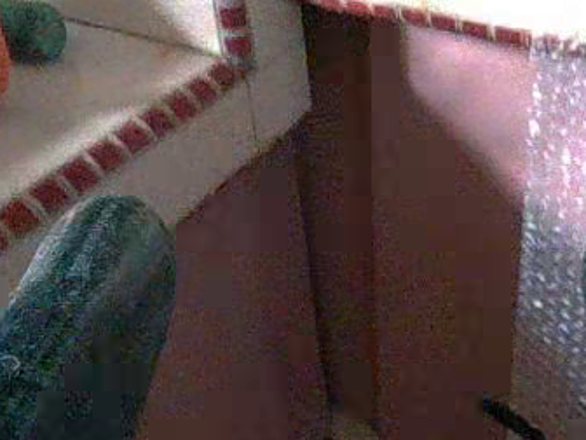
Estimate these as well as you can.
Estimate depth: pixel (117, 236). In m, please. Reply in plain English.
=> The picture puts pixel (117, 236) at a depth of 0.089m.
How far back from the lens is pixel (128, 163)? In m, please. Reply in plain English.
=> The picture puts pixel (128, 163) at a depth of 0.390m.
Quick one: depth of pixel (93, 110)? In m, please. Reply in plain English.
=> From the viewpoint of this photo, pixel (93, 110) is 0.412m away.
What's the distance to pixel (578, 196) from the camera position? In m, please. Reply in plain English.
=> Pixel (578, 196) lies at roughly 0.377m from the camera.
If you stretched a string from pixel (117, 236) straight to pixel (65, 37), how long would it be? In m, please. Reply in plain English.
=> The straight-line distance between pixel (117, 236) and pixel (65, 37) is 0.416m.
